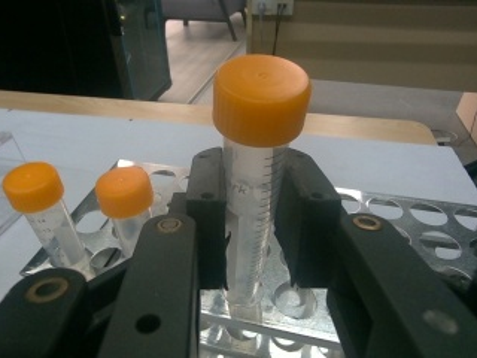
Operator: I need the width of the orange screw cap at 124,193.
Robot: roughly 0.8 inches
